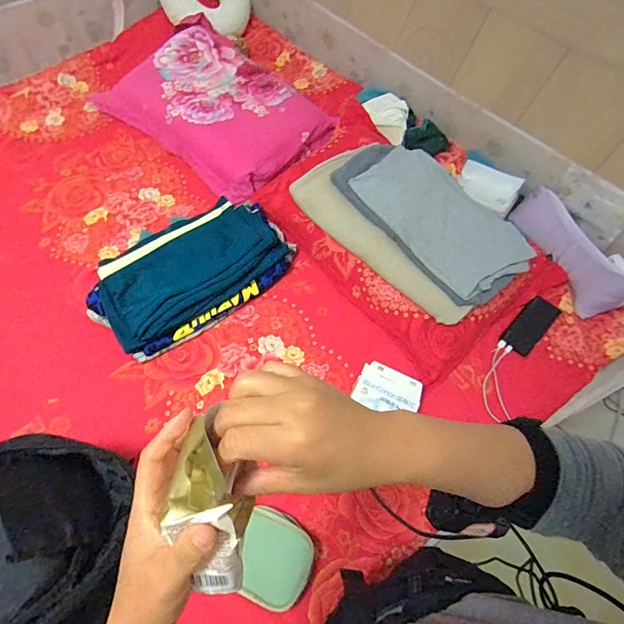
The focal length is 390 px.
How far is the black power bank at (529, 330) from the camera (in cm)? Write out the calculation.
Opposite edges: (549, 302), (510, 350)
True span ≈ 14.6 cm
Apparent span = √((549 − 510)² + (350 − 302)²) = 62 px
Distance = focal length × true span ÷ apparent span = 390 × 14.6 ÷ 62 = 91.8 cm
